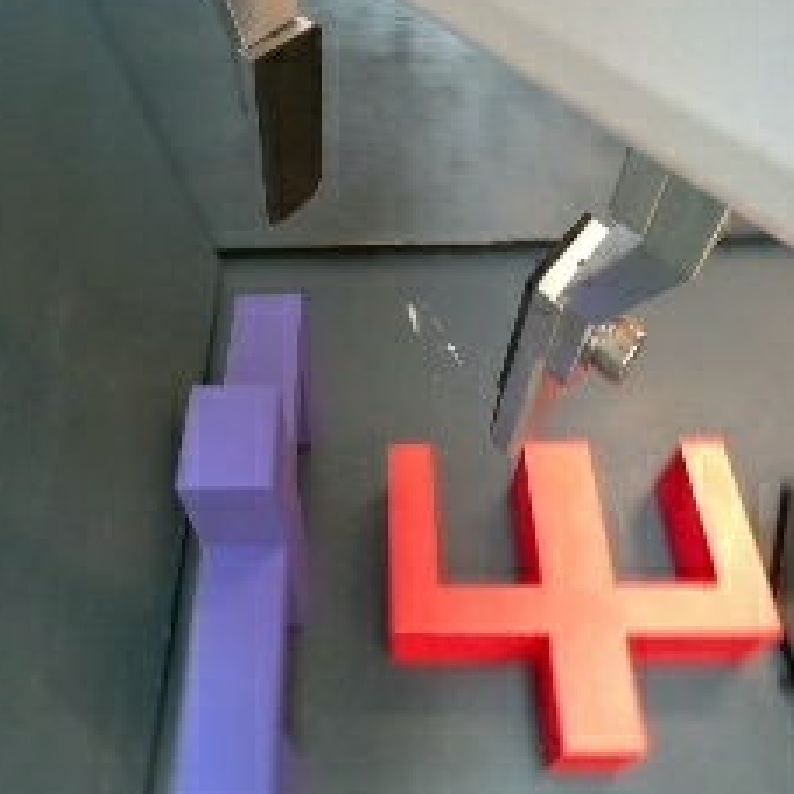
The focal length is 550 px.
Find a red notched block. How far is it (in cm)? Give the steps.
Position in the image: (582, 631)
Edge pixels: (389, 609), (770, 600)
Span in pixels = sqrt((770 - 389)**2 + (609 - 600)**2) = 381 px
Physical span ~ 15.4 cm
Distance = focal length * physical span / span in pixels = 550 * 15.4 / 381 = 22.2 cm
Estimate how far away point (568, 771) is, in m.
0.223
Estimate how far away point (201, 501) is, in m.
0.178
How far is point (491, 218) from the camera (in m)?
0.343
